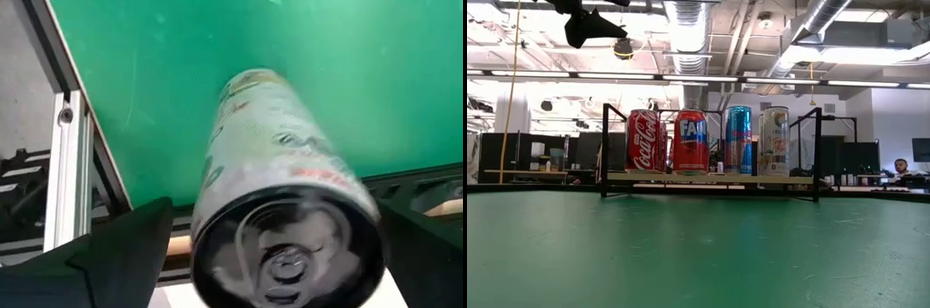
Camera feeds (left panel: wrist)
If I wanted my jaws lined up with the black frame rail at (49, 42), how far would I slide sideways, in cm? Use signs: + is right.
-13.7
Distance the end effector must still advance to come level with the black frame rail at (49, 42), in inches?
4.3
